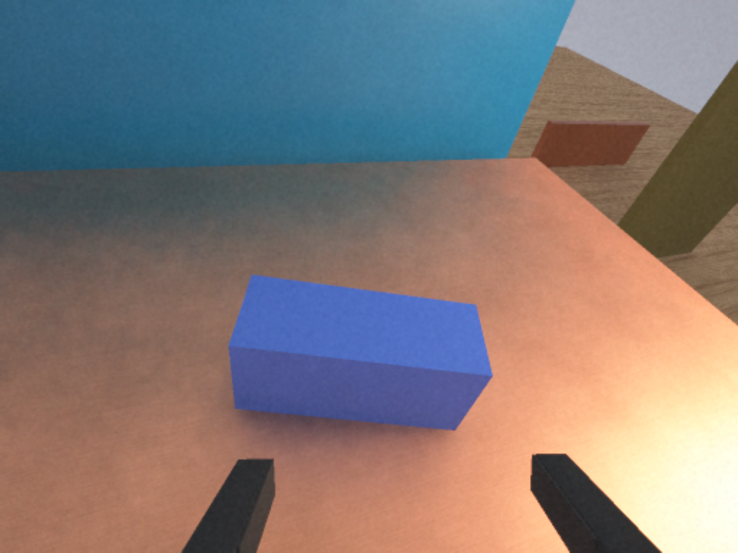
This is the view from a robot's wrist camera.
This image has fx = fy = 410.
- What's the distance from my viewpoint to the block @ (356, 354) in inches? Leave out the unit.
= 8.1
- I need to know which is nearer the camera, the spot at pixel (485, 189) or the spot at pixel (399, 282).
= spot at pixel (399, 282)
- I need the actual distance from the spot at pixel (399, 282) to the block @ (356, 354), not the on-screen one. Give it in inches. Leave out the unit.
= 5.7
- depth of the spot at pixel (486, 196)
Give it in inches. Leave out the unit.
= 18.6
